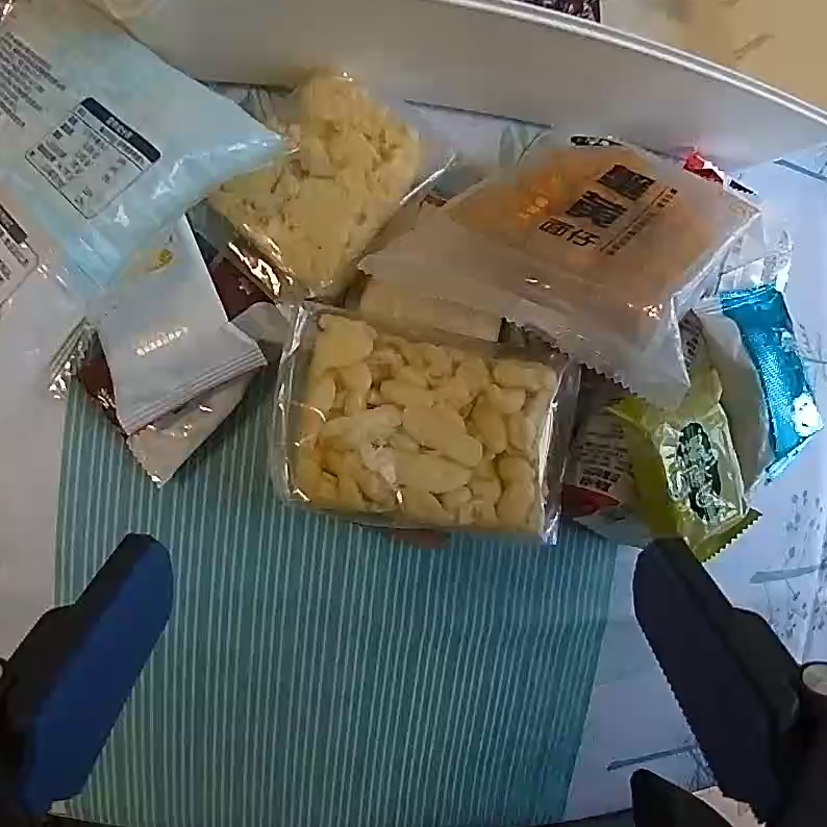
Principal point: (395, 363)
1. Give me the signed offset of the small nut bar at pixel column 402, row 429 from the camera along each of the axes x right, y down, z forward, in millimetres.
[3, 22, 236]
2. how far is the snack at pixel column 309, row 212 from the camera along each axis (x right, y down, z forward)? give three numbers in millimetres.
[-34, -63, 249]
